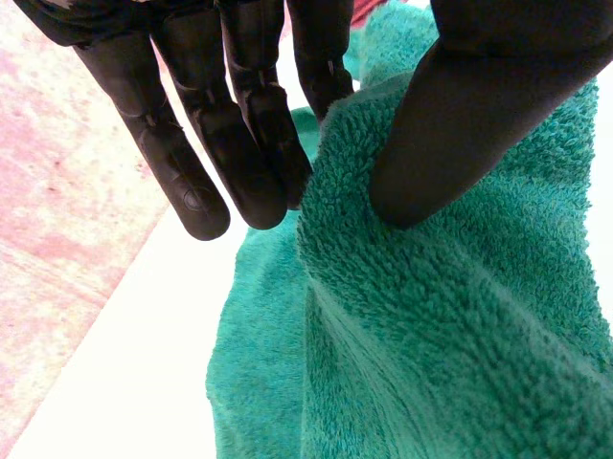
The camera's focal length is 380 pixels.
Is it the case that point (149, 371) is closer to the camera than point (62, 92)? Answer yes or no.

yes

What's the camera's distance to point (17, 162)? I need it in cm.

Estimated at 50.8 cm.

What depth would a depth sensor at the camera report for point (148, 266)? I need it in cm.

Its depth is about 53.0 cm.

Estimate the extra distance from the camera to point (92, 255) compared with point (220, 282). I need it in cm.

by 20.6 cm

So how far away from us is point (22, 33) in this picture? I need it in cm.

It's 52.7 cm away.

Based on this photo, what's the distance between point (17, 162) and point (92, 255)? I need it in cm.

The distance is about 15.9 cm.

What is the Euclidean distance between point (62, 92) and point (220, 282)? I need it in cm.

Just about 43.1 cm.

